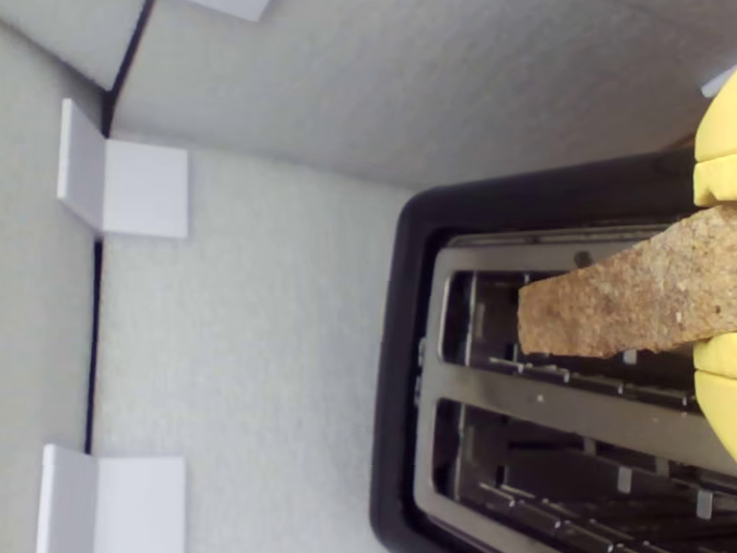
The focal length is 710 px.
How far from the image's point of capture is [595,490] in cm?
40.8

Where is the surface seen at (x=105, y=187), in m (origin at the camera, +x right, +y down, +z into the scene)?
(-0.177, -0.060, 0.474)

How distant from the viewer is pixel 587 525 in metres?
0.358

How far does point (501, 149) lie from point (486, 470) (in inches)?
10.18

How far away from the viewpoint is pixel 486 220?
38.9 centimetres

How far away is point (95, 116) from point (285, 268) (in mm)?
167

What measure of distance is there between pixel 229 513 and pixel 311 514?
0.183 feet

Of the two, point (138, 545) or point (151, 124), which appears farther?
point (151, 124)

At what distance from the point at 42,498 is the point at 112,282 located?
0.480 ft

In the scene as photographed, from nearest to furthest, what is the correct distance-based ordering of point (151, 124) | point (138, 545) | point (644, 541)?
point (644, 541) < point (138, 545) < point (151, 124)

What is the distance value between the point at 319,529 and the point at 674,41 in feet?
1.256

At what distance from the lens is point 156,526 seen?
16.51 inches

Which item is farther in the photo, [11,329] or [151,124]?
[151,124]

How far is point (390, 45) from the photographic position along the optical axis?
451mm

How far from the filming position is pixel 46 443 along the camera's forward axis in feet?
1.226

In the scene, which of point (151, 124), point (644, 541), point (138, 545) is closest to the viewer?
point (644, 541)

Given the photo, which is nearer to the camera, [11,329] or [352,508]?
[11,329]

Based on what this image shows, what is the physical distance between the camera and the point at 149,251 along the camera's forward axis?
0.477 metres

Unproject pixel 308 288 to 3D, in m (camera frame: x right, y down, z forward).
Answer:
(-0.044, 0.008, 0.525)

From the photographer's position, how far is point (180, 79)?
0.462 m

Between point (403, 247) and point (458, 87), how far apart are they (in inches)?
5.03

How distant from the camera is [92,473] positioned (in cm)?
40.6

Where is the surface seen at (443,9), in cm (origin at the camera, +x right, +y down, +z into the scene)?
(4.4, -15.7, 42.8)
